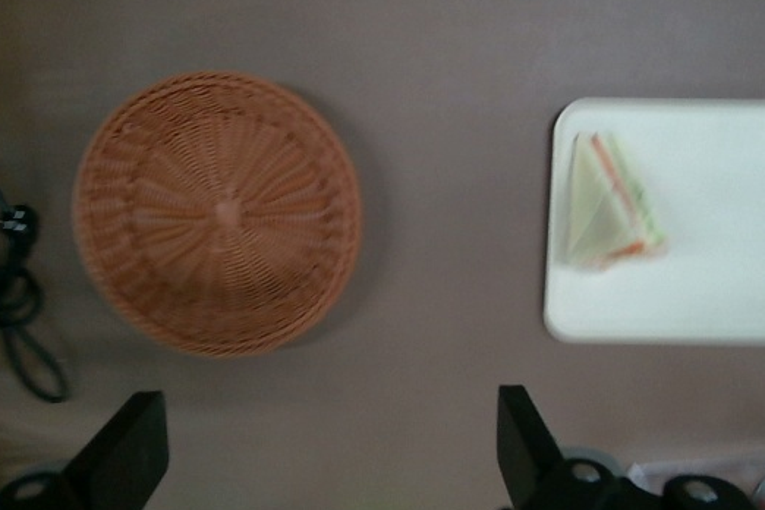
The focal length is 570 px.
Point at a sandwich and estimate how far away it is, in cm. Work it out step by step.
Location: (608, 201)
Endpoints: (615, 139), (615, 261)
Size in pixels = 261 - 139 = 122 px
Real size ≈ 13.5 cm
Distance = focal length * real size / size in pixels = 570 * 13.5 / 122 = 63.1 cm
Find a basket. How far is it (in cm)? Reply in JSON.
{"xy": [219, 213], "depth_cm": 61.7}
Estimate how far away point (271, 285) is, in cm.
62.6
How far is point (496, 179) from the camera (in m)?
0.624
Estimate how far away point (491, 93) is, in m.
0.612
